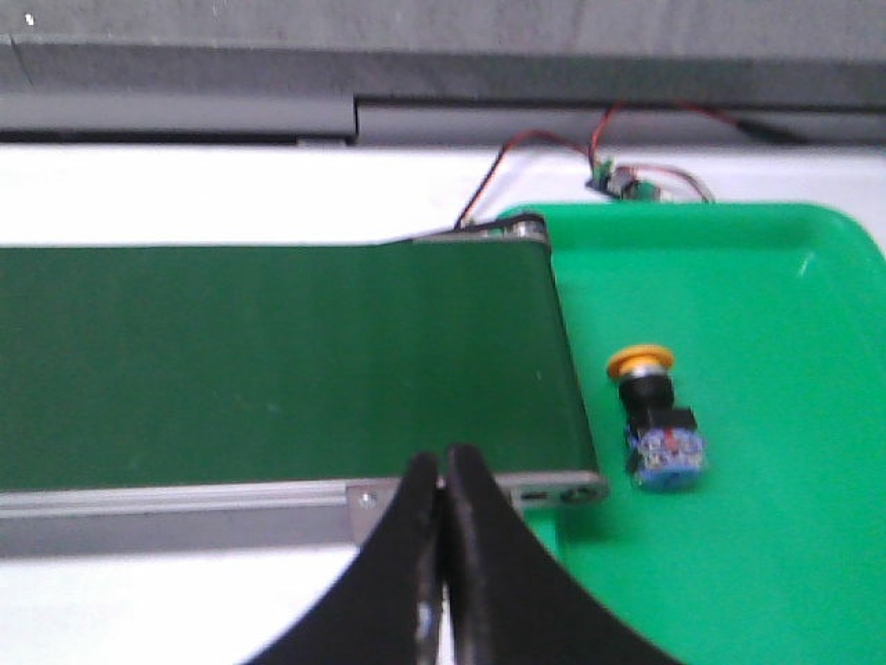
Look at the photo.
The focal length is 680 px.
<question>In image space from the wrist cam, does the gripper go up or down toward the bright green plastic tray located at column 757, row 567?</question>
<answer>Down.</answer>
<question>Quick one: lateral offset from the jaws to the bright green plastic tray located at column 757, row 567? No need to be exact.</question>
<answer>Right by 15 centimeters.</answer>
<question>How far forward must the end effector still travel before its fingertips come level with the bright green plastic tray located at column 757, row 567? No need to be exact.</question>
<answer>Roughly 16 centimeters.</answer>
